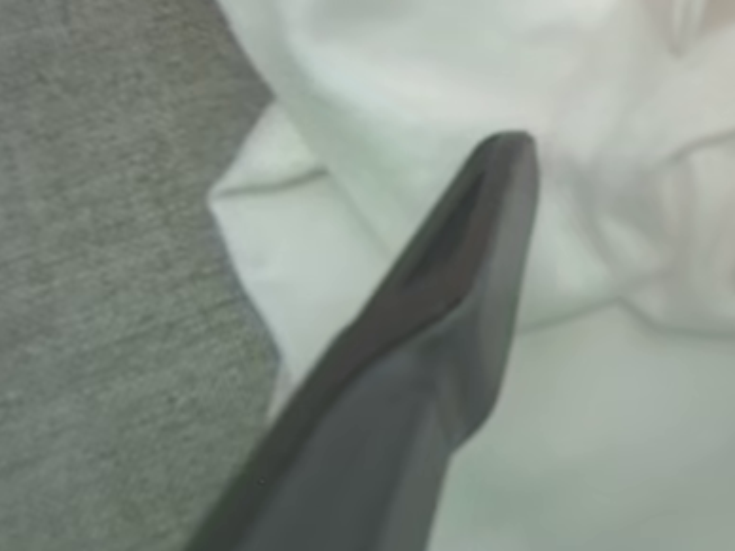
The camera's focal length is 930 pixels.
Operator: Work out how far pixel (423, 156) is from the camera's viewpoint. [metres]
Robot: 0.111
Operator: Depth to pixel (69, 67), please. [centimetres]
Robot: 13.0
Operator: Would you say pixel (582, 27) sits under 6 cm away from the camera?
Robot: no
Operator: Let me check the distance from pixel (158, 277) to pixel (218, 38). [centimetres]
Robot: 3.1
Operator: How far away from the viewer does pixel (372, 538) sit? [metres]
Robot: 0.074
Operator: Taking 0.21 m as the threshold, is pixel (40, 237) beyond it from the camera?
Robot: no
